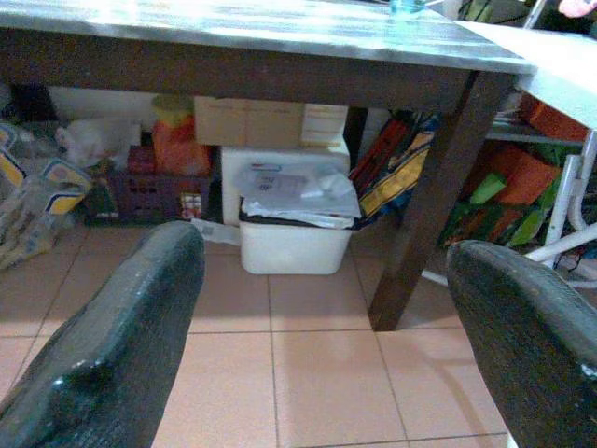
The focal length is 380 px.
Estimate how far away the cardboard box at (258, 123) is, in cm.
109.6
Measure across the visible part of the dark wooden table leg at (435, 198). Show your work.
Real size ≈ 7.7 cm
Edge pixels: (415, 189), (451, 206)
Apparent size = sqrt((451 - 415)^2 + (206 - 189)^2) = 40 px
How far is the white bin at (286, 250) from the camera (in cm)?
105.4
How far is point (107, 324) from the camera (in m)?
0.06
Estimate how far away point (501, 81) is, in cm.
59.0
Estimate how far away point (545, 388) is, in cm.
6.6
